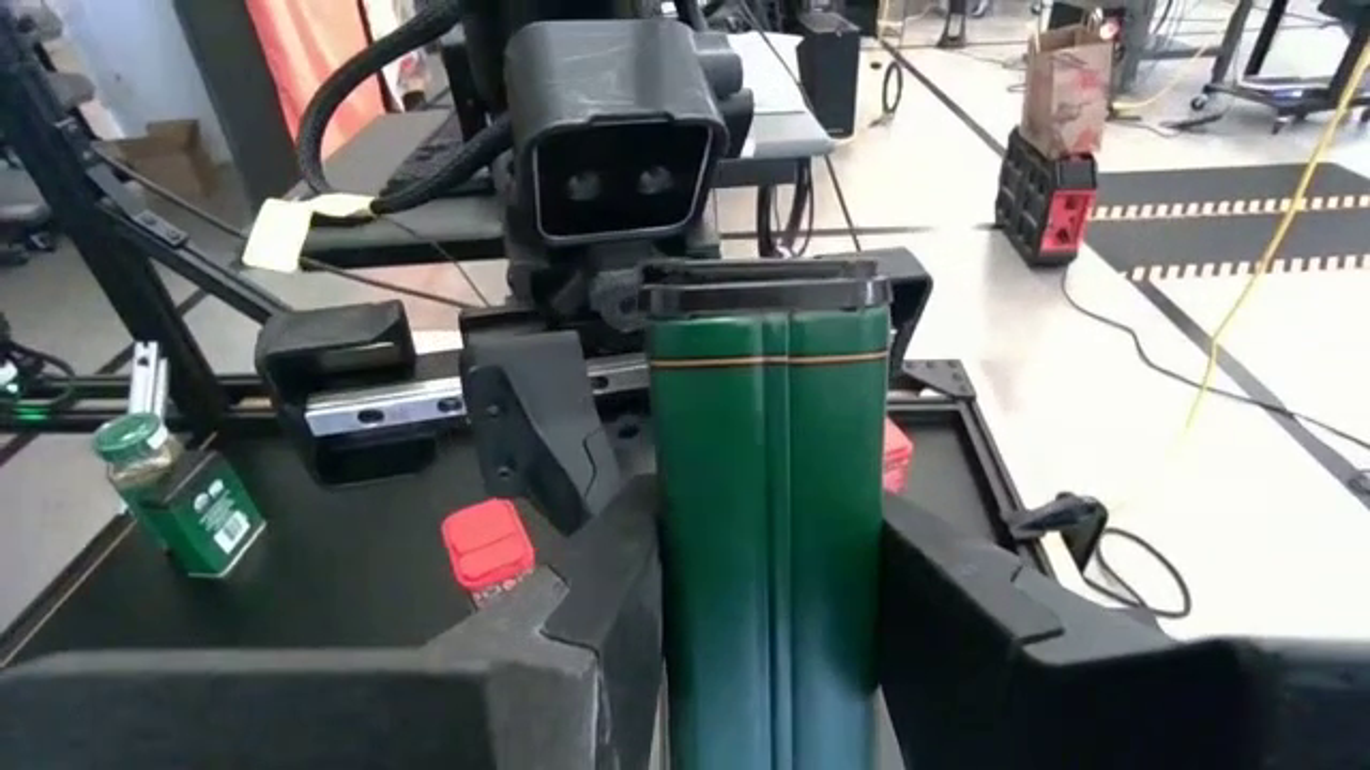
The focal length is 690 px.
Question: What is the length of the green-lidded spice jar seen at 178,484 at its widest or tallest, whichever is longer?
Answer: Approx. 135 millimetres.

Question: What's the range from the camera to the green-lidded spice jar seen at 178,484?
Answer: Approx. 502 millimetres.

Question: Camera-to-red lid seen at 486,542 range?
Answer: Approx. 445 millimetres.

